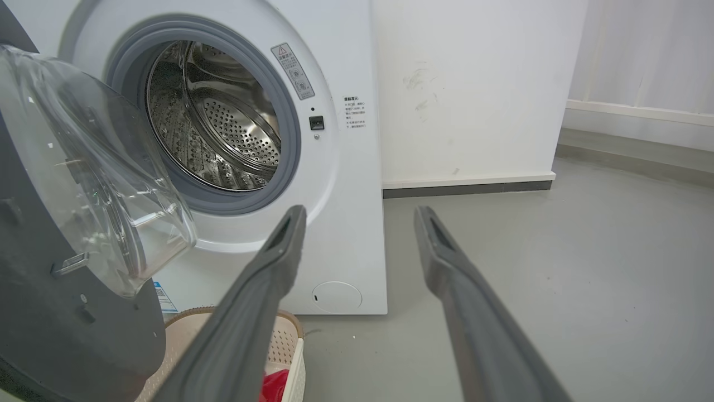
Estimate how far from the lens pixel (486,115) is.
Answer: Roughly 98.1 cm
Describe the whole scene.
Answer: A white front-loading washing machine stands with its round door open, showing a shiny metal drum inside. Below the door is a light-coloured basket with something red in it, and two grey gripper fingers reach in from the bottom edge. The floor is smooth and grey, and the walls are white.
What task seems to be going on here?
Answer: The gripper seems to be doing laundry, probably moving items between the basket and the open washing machine.
Estimate the distance that separates the steel drum at pixel (217,123) and pixel (209,298).
Answer: Roughly 52.1 cm
Tell me how far into the scene pixel (209,298) sits, measured from the camera.
Answer: Roughly 66.7 cm
How far is the steel drum at pixel (217,123) from where the picture was taken?
Answer: Roughly 85.8 cm
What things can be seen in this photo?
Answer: A washing machine with an open door, a basket holding something red, two grey gripper fingers, white walls and a grey floor.
